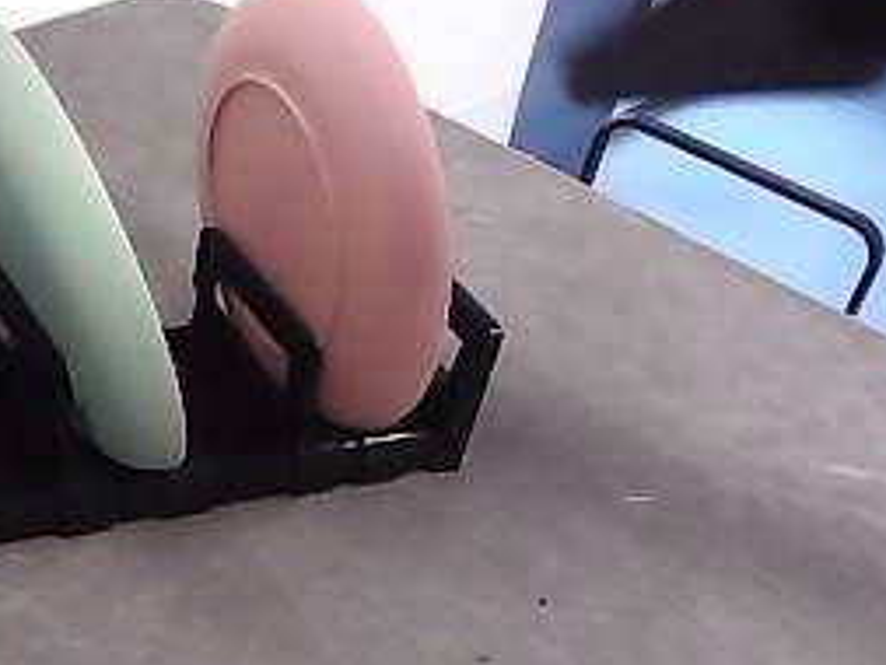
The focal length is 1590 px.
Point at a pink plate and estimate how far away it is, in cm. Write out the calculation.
Location: (320, 162)
Endpoints: (228, 16), (438, 359)
Span in pixels = √((438 − 228)² + (359 − 16)²) = 402 px
Physical span ≈ 17.3 cm
Distance = focal length × physical span ÷ span in pixels = 1590 × 17.3 ÷ 402 = 68.4 cm
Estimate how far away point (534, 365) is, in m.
0.855
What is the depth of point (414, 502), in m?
0.743
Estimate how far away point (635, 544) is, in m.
0.745
